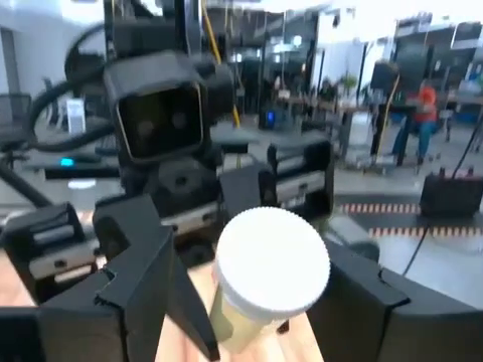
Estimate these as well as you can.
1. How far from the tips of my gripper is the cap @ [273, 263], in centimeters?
3.3 cm
